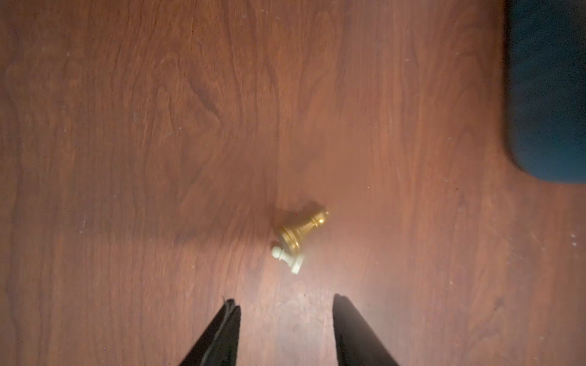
Measured sideways from the fingers, the position of the white pawn is 3 mm right.
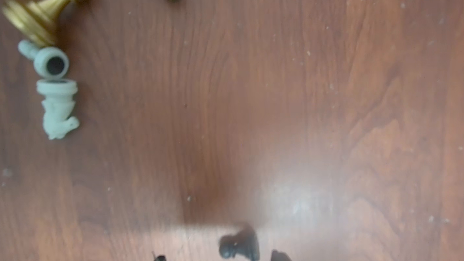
Measured sideways from the fingers, the position of the gold pawn at (33,17) is 93 mm left.
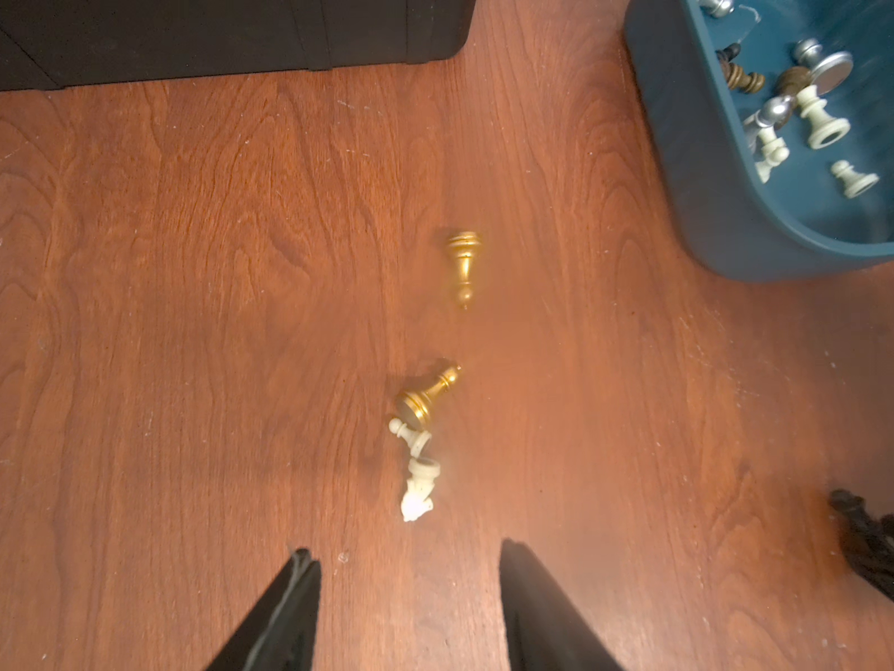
Measured sideways from the fingers, the position of the white pawn at (830,131) is 286 mm right.
